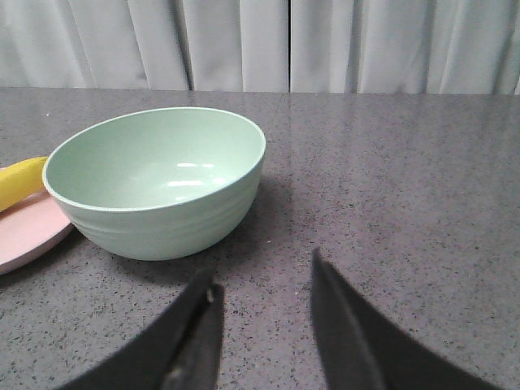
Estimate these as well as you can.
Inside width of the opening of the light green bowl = 8 in
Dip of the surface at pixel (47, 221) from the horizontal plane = 3 degrees
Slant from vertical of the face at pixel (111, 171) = 22 degrees
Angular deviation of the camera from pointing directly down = 56 degrees
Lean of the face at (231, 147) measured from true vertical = 15 degrees
